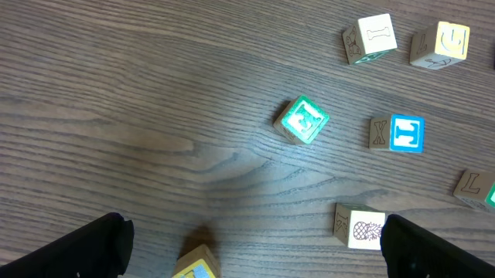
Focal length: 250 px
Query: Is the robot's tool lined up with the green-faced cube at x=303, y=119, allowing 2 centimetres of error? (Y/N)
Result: N
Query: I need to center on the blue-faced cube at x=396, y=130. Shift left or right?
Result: Right
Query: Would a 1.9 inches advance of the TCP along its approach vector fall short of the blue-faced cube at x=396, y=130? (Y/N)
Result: Y
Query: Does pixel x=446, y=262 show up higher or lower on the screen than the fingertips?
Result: Lower
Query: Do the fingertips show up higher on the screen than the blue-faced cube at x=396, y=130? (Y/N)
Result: N
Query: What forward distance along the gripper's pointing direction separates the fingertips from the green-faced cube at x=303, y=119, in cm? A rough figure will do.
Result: 12 centimetres
